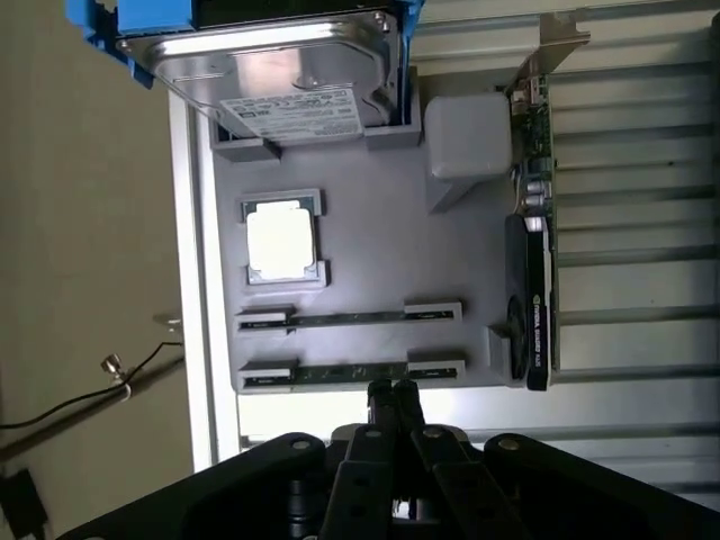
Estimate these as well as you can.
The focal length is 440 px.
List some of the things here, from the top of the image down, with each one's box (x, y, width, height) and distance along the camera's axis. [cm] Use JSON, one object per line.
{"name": "silver hard drive", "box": [119, 11, 283, 135], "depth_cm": 18.7}
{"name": "black graphics card", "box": [503, 75, 56, 317], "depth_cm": 22.0}
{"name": "gray plastic block", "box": [424, 92, 88, 120], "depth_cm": 15.4}
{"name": "gray plastic tray", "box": [215, 141, 299, 245], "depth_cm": 29.5}

